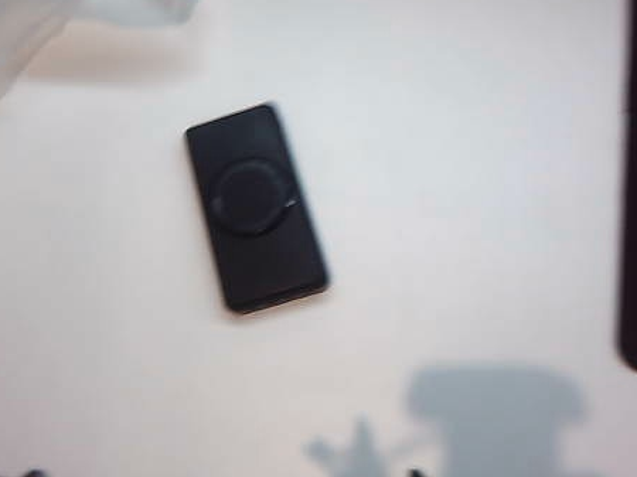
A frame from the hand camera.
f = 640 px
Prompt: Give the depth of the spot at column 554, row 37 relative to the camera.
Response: That's 457 mm.

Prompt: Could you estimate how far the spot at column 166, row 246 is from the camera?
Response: I'd estimate 439 mm.

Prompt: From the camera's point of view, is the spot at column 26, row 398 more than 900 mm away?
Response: no

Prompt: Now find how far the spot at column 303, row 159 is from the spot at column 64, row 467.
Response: Around 253 mm.

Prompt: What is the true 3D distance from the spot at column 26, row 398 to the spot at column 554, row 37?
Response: My estimate is 433 mm.

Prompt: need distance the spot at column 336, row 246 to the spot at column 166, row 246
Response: Roughly 117 mm.

